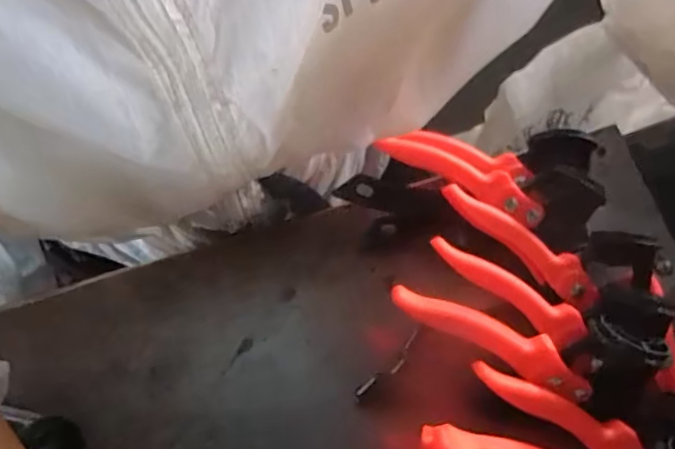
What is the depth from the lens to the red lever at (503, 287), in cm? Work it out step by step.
Opposite edges: (438, 236), (579, 338)
Physical span across the line of sight: about 10.5 cm
Span in the image = sqrt((579 - 438)^2 + (338 - 236)^2) = 174 px
Focal length: about 530 px
Depth = focal length * physical span / span in the image = 530 * 10.5 / 174 = 32.0 cm
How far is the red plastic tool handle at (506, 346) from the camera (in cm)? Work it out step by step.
Opposite edges: (394, 287), (589, 386)
Physical span across the line of sight: about 12.7 cm
Span in the image = sqrt((589 - 394)^2 + (386 - 287)^2) = 219 px
Depth = focal length * physical span / span in the image = 530 * 12.7 / 219 = 30.7 cm
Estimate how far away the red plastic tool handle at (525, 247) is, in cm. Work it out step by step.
Opposite edges: (444, 188), (593, 295)
Physical span across the line of sight: about 11.7 cm
Span in the image = sqrt((593 - 444)^2 + (295 - 188)^2) = 183 px
Depth = focal length * physical span / span in the image = 530 * 11.7 / 183 = 33.9 cm
